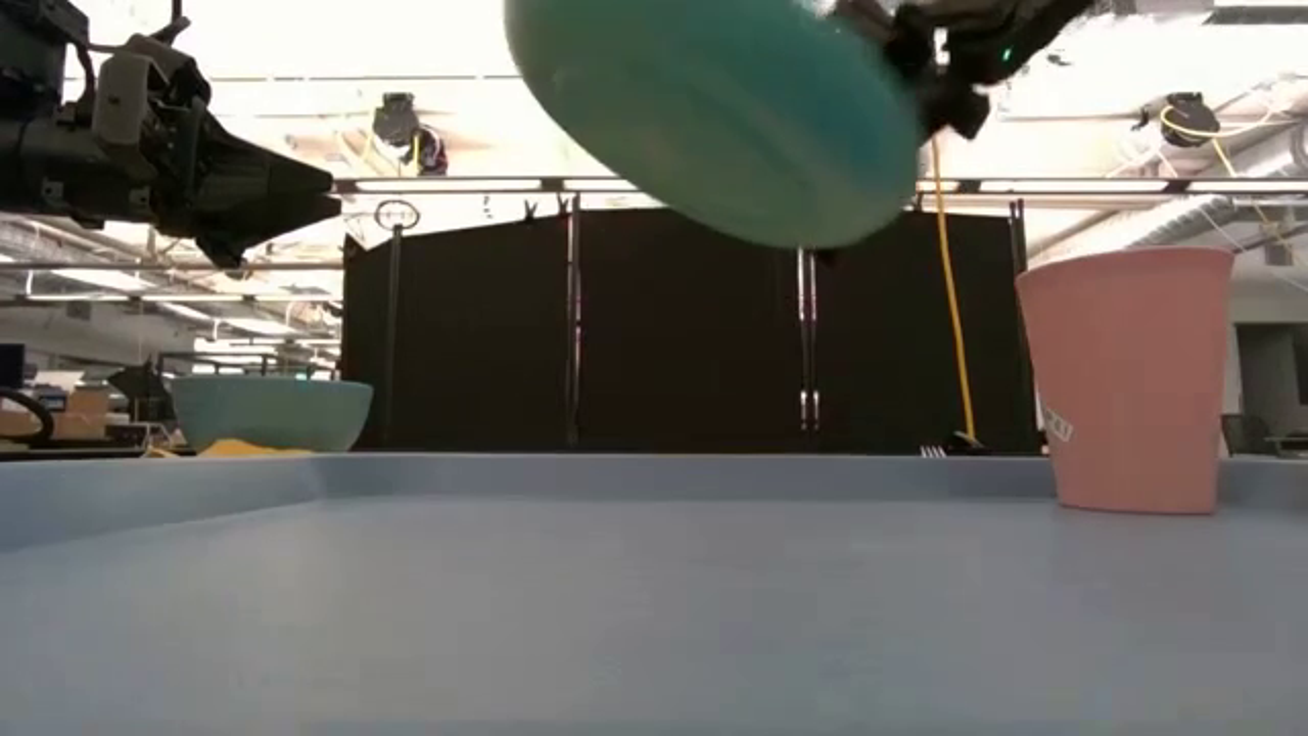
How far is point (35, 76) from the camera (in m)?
0.387
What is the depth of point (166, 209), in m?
0.421
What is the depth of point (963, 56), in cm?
50.0
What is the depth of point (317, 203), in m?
0.453
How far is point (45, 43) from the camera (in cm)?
39.2
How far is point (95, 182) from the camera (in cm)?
38.1
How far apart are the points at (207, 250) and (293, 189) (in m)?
0.109
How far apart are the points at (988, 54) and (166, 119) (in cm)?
53.5
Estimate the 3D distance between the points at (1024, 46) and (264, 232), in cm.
55.6
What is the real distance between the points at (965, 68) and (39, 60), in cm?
61.5
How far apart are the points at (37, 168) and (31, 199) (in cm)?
2.1
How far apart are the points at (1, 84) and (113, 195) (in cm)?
8.6
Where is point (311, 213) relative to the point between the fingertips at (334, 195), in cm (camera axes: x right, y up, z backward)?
-2.1, -0.9, -1.2
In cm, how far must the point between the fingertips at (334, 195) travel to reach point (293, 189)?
3.4
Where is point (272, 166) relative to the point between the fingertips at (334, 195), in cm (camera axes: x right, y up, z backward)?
-1.9, 0.8, 3.7
